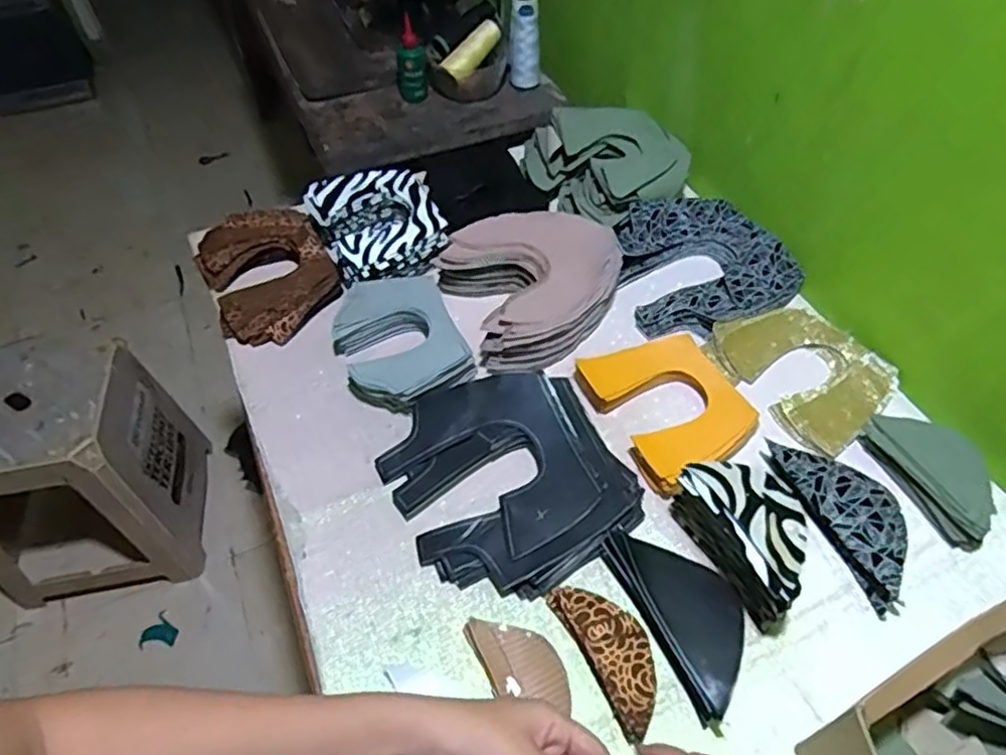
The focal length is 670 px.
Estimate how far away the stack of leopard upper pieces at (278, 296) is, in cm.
77.5
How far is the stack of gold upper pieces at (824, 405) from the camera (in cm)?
68.5
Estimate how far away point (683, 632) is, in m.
0.515
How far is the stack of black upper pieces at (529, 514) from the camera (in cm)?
60.3
